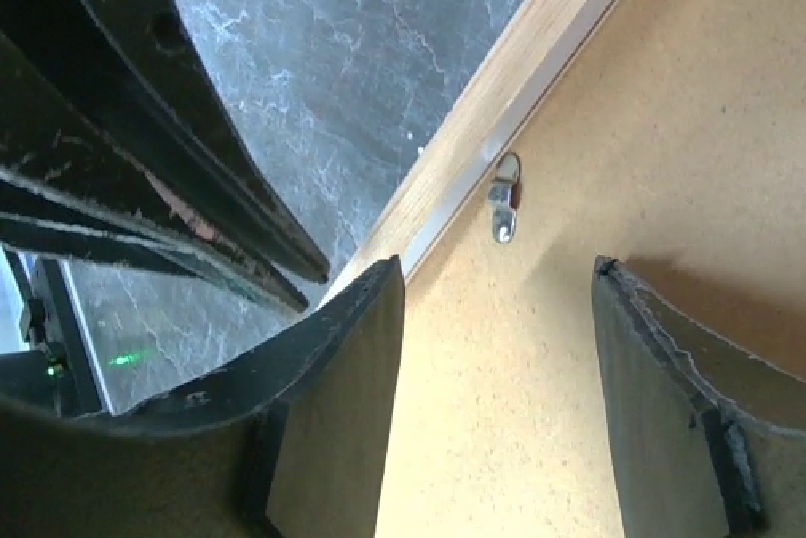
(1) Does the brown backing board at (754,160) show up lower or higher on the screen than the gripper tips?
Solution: higher
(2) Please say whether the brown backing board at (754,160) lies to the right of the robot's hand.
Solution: yes
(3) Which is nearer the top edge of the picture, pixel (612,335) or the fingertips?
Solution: the fingertips
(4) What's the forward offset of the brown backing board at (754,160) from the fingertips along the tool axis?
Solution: around 0.8 centimetres
